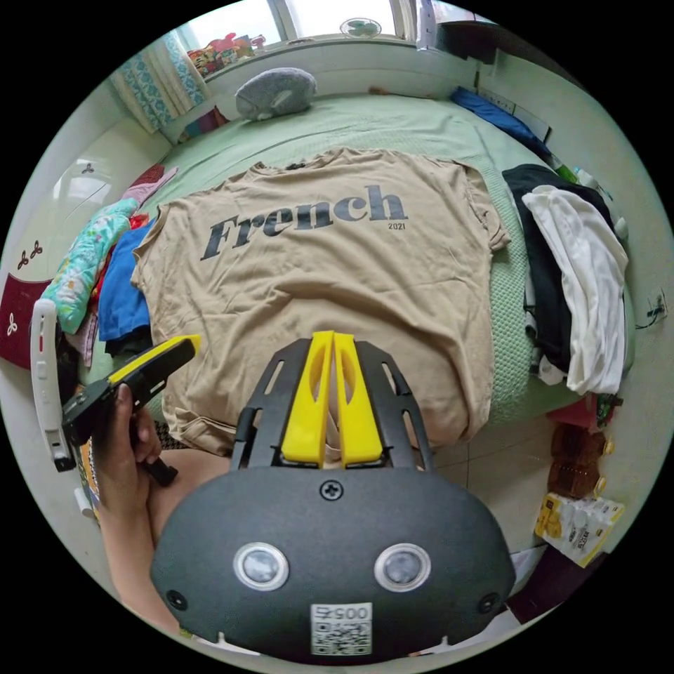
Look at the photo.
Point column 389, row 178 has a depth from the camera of 27.1 centimeters.
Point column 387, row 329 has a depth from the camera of 21.7 centimeters.
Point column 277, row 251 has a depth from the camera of 27.0 centimeters.
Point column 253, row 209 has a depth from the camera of 29.9 centimeters.
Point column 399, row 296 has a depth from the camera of 22.3 centimeters.
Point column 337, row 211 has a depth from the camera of 26.7 centimeters.
